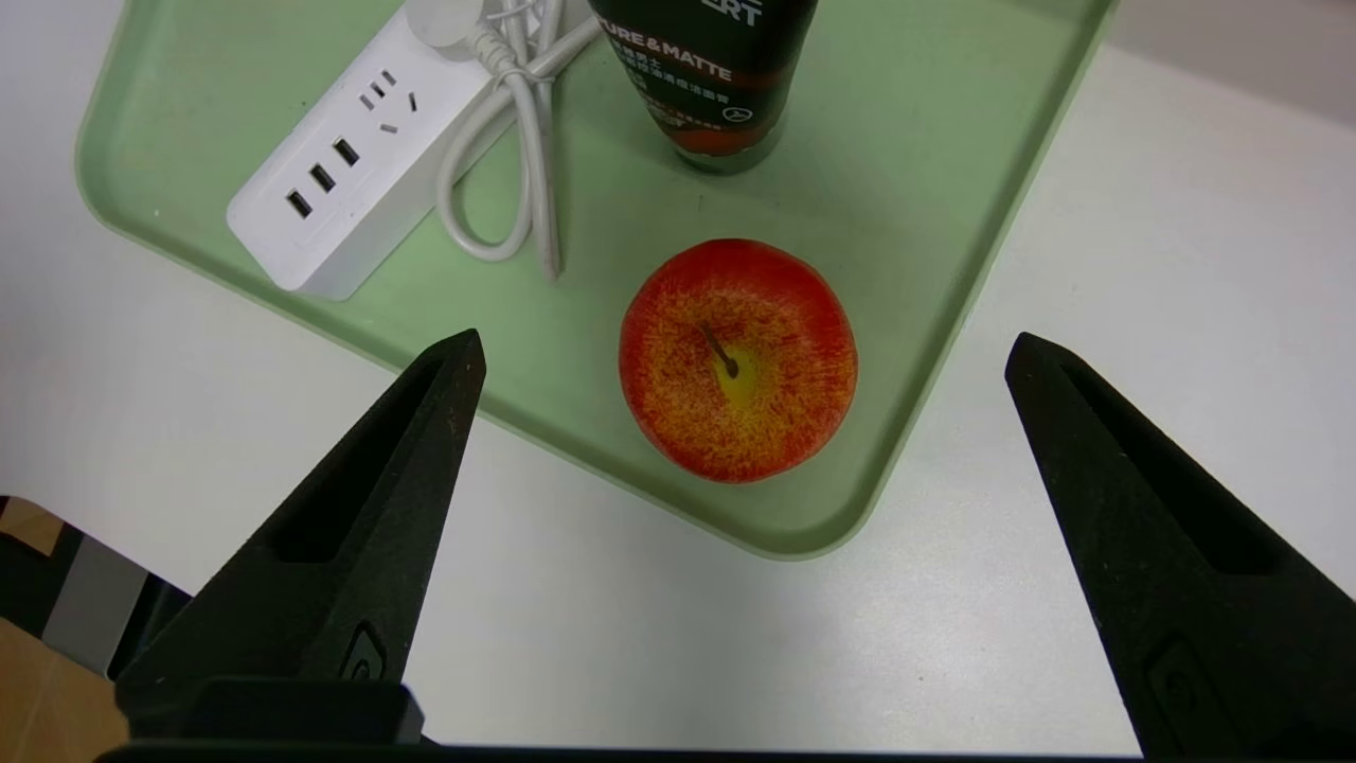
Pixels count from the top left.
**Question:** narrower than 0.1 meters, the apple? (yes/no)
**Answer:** yes

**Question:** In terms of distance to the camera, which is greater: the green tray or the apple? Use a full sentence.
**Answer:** Between the green tray and the apple, the more distant from the lens is the green tray.

